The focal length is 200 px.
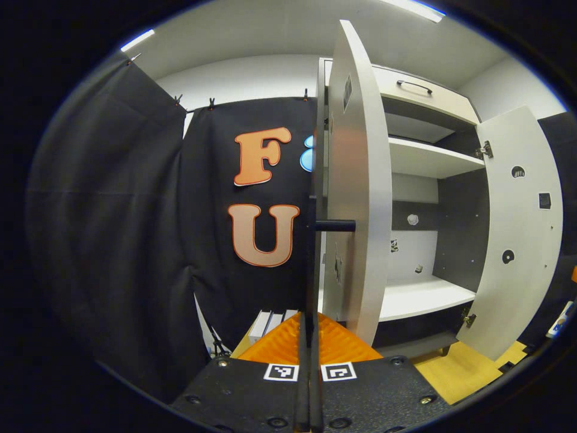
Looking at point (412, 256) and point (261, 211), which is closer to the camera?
point (412, 256)

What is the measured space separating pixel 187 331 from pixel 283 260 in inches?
20.24

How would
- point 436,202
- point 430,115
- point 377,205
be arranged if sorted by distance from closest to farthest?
1. point 377,205
2. point 430,115
3. point 436,202

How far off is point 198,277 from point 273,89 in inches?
33.33

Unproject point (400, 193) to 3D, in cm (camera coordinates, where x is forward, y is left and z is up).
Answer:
(41.1, -27.3, 6.6)

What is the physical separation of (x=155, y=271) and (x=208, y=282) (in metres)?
0.191

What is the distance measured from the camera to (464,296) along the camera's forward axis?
0.705 ft

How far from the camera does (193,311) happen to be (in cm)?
55.8

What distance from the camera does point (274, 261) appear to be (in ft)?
1.866

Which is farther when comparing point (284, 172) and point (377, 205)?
point (284, 172)

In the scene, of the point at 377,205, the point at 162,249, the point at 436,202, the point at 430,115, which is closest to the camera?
the point at 377,205

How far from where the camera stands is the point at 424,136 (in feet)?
1.140

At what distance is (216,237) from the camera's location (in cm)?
58.6

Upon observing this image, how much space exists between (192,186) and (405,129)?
2.130 feet

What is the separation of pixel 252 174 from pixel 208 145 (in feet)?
0.725

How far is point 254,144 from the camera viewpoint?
578 mm

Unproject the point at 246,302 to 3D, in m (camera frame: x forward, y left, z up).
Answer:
(0.580, 0.151, -0.328)

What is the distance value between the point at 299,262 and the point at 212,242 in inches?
11.23

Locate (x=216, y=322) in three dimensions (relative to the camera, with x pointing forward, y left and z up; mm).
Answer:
(568, 277, -430)

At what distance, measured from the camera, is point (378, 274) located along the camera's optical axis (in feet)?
0.303

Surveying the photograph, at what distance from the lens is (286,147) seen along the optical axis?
573 millimetres

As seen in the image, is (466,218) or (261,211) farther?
(261,211)

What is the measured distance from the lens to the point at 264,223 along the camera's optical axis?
22.50 inches
